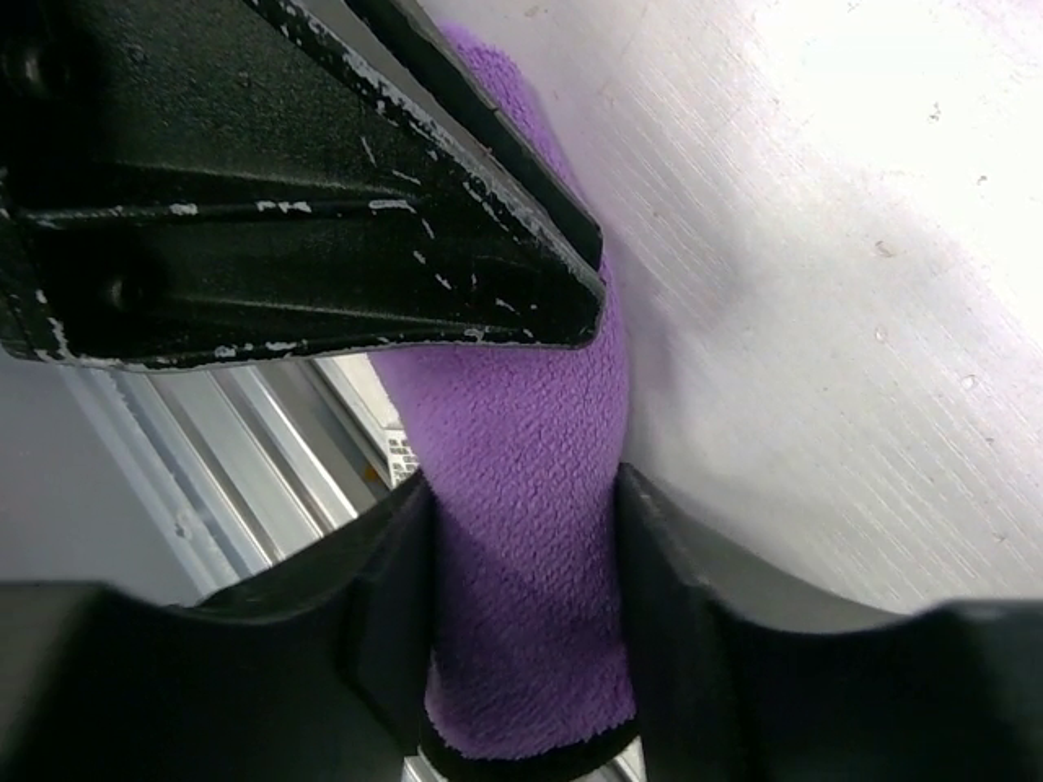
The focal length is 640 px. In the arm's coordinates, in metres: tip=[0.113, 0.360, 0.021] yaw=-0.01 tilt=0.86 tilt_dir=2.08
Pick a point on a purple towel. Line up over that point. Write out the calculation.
Purple towel: pixel (512, 427)
Where the gripper would land: (553, 466)
Gap right in the picture ≈ 0.012 m, ignoring height (the point only appears left of the landing spot because of the viewpoint)
Gap up in the picture ≈ 0.018 m
Picture right, in the arm's axes = (cos(yaw), sin(yaw)) = (cos(-0.01), sin(-0.01)) = (1.000, -0.010)
Picture up, in the arm's axes = (-sin(yaw), cos(yaw)) = (0.010, 1.000)
Move = gap right × picture right + gap up × picture up = 0.012 × (1.000, -0.010) + 0.018 × (0.010, 1.000) = (0.012, 0.018) m
Goal = tip + move = (0.113, 0.360) + (0.012, 0.018) = (0.125, 0.378) m
Length of the move = √(0.012² + 0.018²) = 0.022 m
Lined up to begin with (within 0.02 m)? 0.022 ≥ 0.02, so no
